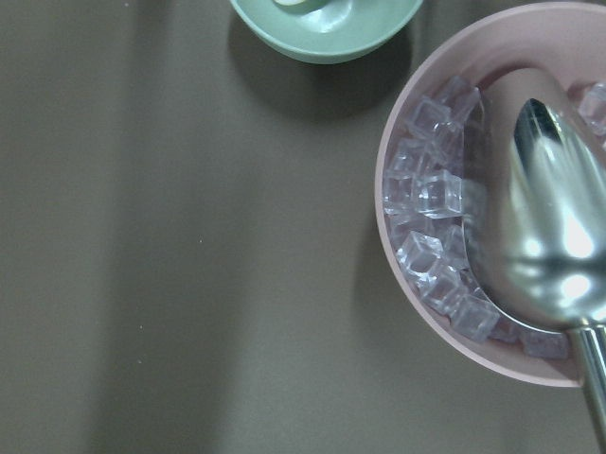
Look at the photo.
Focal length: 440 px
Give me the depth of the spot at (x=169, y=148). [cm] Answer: 32.4 centimeters
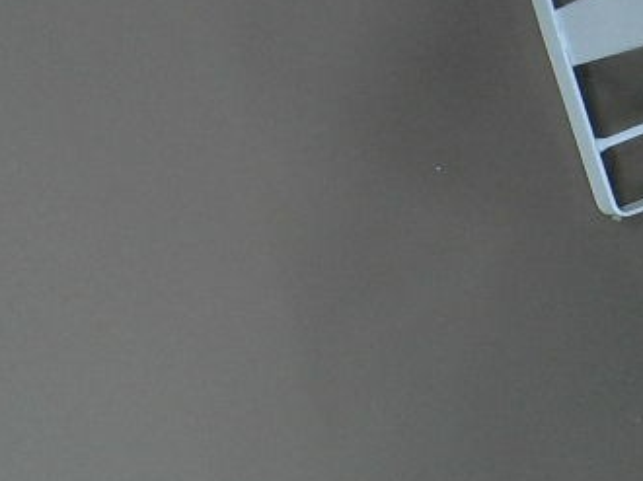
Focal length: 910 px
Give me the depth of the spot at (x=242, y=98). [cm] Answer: 33.3 centimeters
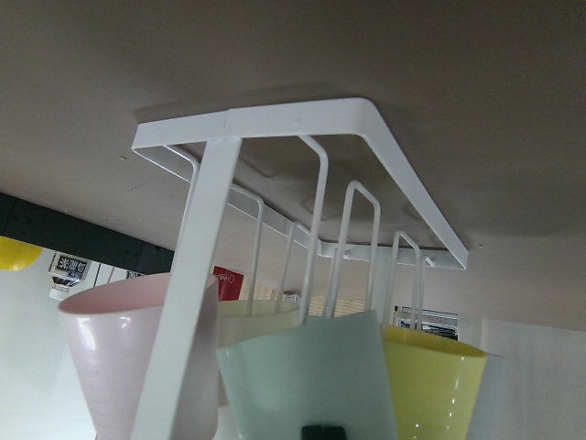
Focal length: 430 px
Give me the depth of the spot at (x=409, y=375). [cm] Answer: 19.2 centimeters
